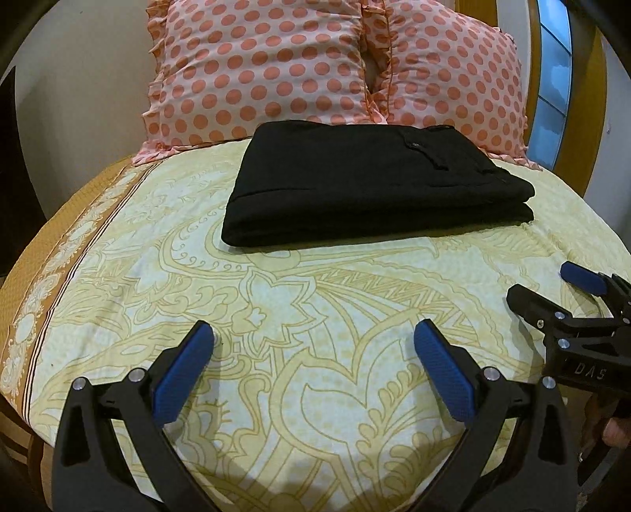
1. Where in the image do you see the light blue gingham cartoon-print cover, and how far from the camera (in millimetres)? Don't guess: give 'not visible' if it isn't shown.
not visible
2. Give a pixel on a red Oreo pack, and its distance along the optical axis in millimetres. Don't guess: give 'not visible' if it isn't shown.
not visible
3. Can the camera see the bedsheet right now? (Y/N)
Y.
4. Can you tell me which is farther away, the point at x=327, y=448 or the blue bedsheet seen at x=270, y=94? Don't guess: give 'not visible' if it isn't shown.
not visible
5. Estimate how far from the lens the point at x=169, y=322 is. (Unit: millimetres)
118
